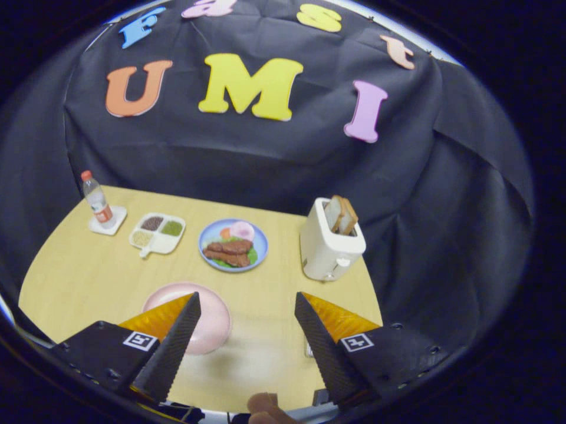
Question: Along the viewing direction, how far away is the white toaster at column 329, row 247 (mm)? Roughly is fine.
Answer: I'd say 430 mm.

Question: Now find how far the spot at column 220, row 78 is from the white toaster at column 329, row 247. Use mm. Roughly is fine.
Answer: I'd say 717 mm.

Question: distance camera the spot at column 374, row 123
Use mm. Roughly is fine.
Answer: Maybe 646 mm.

Question: Give me the direct distance from the pink plate at column 211, row 321 to the spot at column 374, row 123. Use mm. Roughly is fine.
Answer: Around 938 mm.

Question: Compare the depth of the pink plate at column 211, row 321 and the spot at column 128, row 242; which is closer to the camera?
Answer: The nearer one is the pink plate at column 211, row 321.

Question: From where this photo was taken, how far away is the spot at column 182, row 235 (mm)? Roughly is fine.
Answer: The spot at column 182, row 235 sits about 522 mm away.

Question: Which is farther from the spot the photo was taken from, the spot at column 220, row 78 or the spot at column 220, row 202?
Answer: The spot at column 220, row 202, it's more distant.

Question: The spot at column 111, row 272 — depth (mm)? Roughly is fine.
Answer: 320 mm or so.

